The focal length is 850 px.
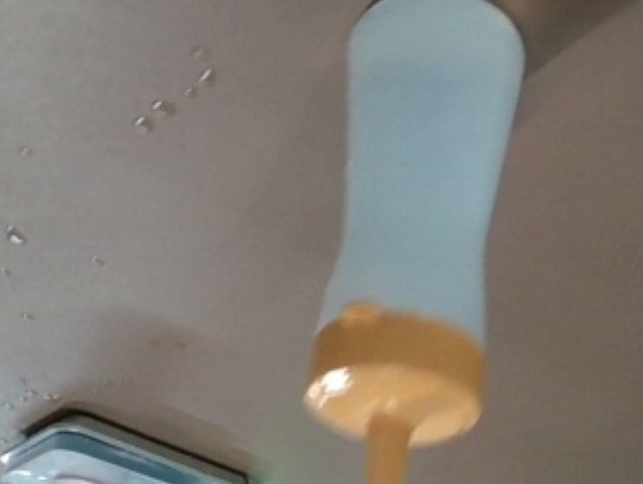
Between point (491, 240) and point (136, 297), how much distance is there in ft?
0.784

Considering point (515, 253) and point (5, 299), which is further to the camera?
point (5, 299)

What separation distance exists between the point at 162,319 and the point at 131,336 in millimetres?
42

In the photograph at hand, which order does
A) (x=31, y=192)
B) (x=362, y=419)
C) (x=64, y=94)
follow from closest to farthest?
(x=362, y=419) → (x=64, y=94) → (x=31, y=192)

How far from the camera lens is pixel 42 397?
722mm

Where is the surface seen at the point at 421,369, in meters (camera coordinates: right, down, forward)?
(0.028, 0.036, 0.234)

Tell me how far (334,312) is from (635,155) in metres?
0.186

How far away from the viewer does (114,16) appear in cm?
35.9

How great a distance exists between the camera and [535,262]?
1.480 ft

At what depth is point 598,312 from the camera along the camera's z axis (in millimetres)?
482

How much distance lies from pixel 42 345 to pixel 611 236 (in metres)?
0.420

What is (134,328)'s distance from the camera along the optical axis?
0.589 meters

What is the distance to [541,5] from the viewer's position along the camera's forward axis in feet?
1.035

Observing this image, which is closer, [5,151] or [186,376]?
[5,151]

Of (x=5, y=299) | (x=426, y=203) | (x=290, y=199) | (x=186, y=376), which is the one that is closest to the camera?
(x=426, y=203)

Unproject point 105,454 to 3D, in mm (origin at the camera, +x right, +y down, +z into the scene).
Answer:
(-177, 177, 717)

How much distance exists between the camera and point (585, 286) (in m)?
0.463

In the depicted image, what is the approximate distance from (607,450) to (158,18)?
48.0 cm

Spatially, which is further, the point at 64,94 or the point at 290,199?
the point at 290,199

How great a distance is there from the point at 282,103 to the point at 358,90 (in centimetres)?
7.2

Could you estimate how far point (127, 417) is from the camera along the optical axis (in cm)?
73.1

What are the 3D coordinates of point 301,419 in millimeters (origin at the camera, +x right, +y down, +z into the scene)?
(-14, 141, 676)

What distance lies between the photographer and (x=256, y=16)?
34.6 centimetres
